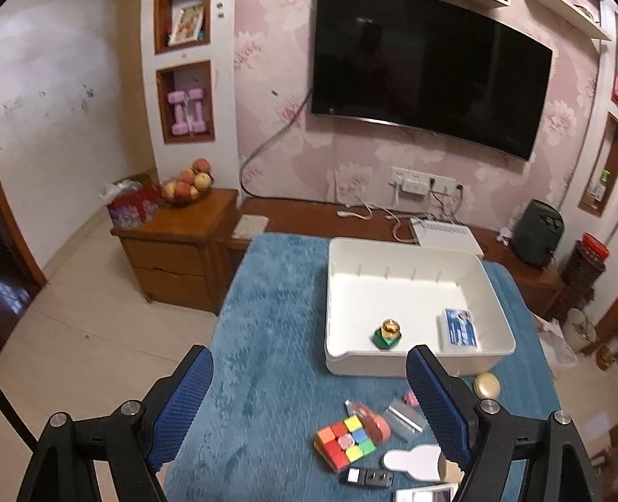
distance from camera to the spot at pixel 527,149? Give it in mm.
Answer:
It's roughly 979 mm from the lens.
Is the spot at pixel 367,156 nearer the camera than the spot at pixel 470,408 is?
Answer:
no
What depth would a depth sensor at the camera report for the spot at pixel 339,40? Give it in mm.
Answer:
That's 889 mm.
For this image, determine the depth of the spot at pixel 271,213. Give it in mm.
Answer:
Roughly 1335 mm.
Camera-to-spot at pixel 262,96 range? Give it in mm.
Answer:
It's about 1125 mm away.
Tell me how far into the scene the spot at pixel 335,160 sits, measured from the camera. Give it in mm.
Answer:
Around 1288 mm.
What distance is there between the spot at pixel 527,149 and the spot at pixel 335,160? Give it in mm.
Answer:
roughly 954 mm
